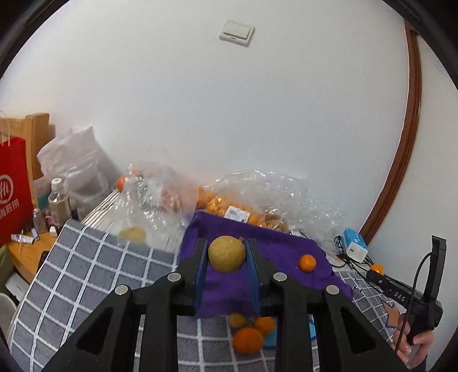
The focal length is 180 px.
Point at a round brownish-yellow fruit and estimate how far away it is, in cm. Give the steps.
Location: (226, 251)
Edge pixels: (226, 235), (226, 273)
Span in the image = 273 - 235 = 38 px
Actual span: about 2.4 cm
Distance from the camera = focal length * actual span / span in the image = 180 * 2.4 / 38 = 11.4 cm
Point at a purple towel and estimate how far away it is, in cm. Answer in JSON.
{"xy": [290, 248], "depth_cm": 41.5}
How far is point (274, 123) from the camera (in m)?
0.460
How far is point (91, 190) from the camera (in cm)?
40.1
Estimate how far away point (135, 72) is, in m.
0.373
